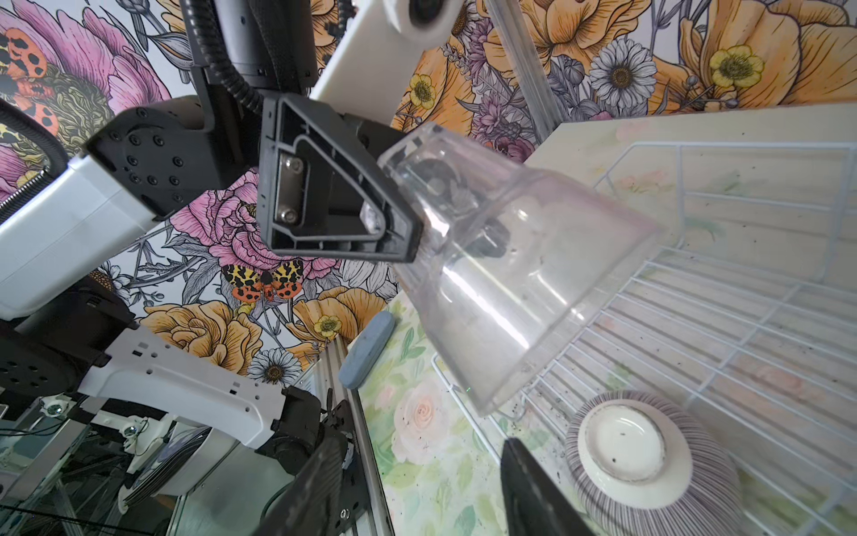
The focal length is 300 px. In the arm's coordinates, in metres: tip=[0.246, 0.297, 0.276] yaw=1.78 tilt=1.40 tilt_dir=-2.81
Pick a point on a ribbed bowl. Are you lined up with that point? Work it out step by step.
Ribbed bowl: at (650, 459)
Going straight down, the gripper lands: below the picture
Error right in the picture: about 0.059 m
Error up in the picture: about 0.043 m
Picture right, in the arm's axes = (cos(yaw), sin(yaw)) = (cos(1.78), sin(1.78)) = (-0.208, 0.978)
Picture up, in the arm's axes = (-sin(yaw), cos(yaw)) = (-0.978, -0.208)
Move = error right * picture right + error up * picture up = 0.059 * (-0.208, 0.978) + 0.043 * (-0.978, -0.208) = (-0.054, 0.049) m
Goal = tip + move = (0.246, 0.297) + (-0.054, 0.049) = (0.192, 0.346) m
Distance to move = sqrt((-0.054)^2 + 0.049^2) = 0.073 m
Lined up (within 0.02 m)? 0.073 >= 0.02, so no
